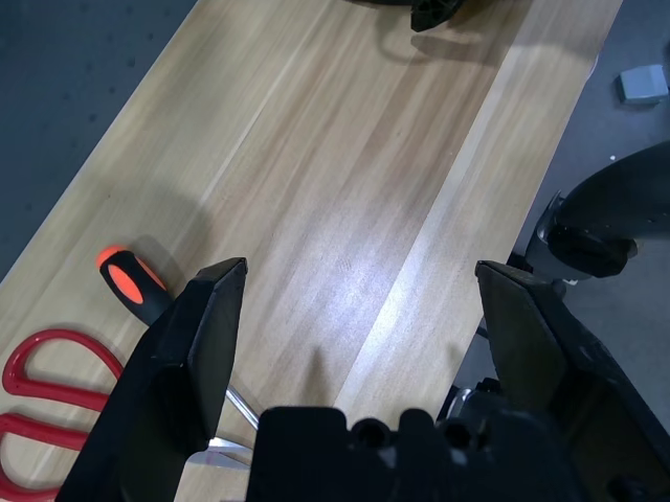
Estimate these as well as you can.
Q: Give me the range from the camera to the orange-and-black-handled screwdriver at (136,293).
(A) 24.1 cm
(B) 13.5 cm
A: (A)
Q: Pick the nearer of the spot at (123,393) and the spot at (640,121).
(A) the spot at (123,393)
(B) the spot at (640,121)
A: (A)
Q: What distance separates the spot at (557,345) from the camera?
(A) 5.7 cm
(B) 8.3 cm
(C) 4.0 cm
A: (B)
